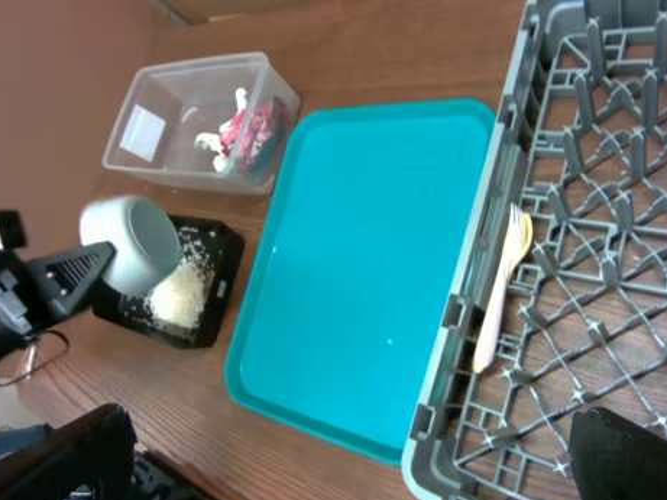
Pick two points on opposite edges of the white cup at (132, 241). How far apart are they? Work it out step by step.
Real size ~ 10.2 cm
Opposite edges: (107, 200), (157, 283)
Size in the image = sqrt((157 - 107)**2 + (283 - 200)**2) = 97 px
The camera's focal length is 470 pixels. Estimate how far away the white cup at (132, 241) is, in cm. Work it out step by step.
Distance from the camera = focal length * real size / size in the image = 470 * 10.2 / 97 = 49.4 cm
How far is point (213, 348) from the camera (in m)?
0.664
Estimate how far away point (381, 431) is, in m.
0.501
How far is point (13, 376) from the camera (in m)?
0.903
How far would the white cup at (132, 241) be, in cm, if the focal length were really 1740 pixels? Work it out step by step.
Distance from the camera = focal length * real size / size in the image = 1740 * 10.2 / 97 = 183.0 cm
